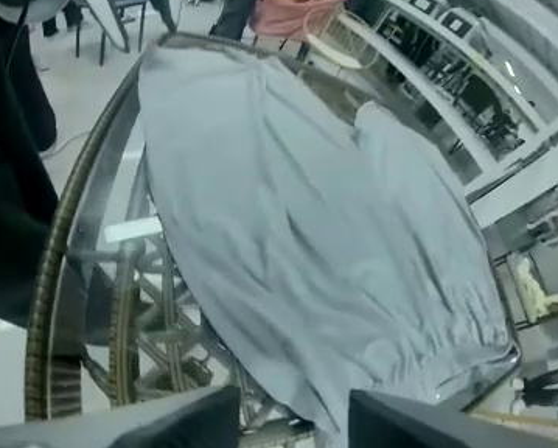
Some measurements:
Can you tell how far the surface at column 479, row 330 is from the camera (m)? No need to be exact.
0.25 m
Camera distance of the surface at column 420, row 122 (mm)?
2175 mm
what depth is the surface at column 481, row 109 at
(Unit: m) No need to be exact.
1.61 m
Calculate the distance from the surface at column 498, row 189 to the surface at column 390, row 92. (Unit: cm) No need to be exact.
152 cm
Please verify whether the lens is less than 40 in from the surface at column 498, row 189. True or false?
false
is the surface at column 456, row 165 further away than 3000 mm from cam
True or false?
false
